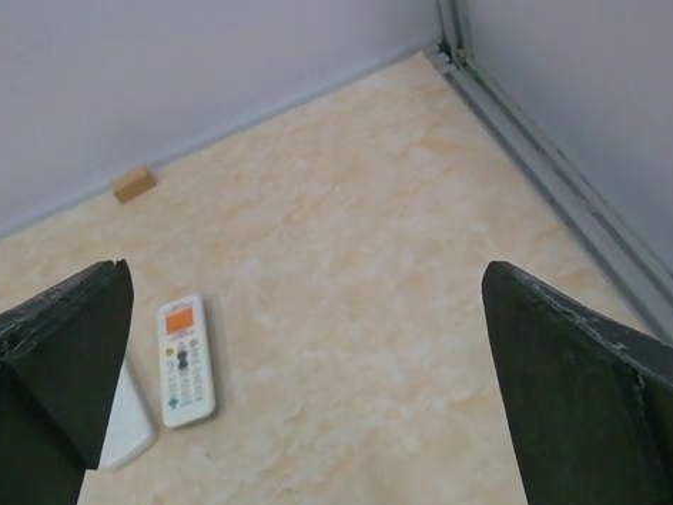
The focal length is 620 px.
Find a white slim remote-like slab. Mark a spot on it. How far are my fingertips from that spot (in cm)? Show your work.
Where the fingertips would meet: at (301, 272), depth ≈ 14.9 cm
White slim remote-like slab: at (186, 364), depth ≈ 59.3 cm
Forward = object depth - fingertip depth = 59.3 - 14.9 = 44.4 cm
Right of the fingertips ≈ -12.3 cm
Down from the fingertips ≈ 15.1 cm
Total distance = √(forward² + right² + down²) = √(44.4² + (-12.3)² + 15.1²) = 48.5 cm
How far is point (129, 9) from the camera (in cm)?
70.0
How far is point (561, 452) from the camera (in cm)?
10.1
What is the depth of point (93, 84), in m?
0.74
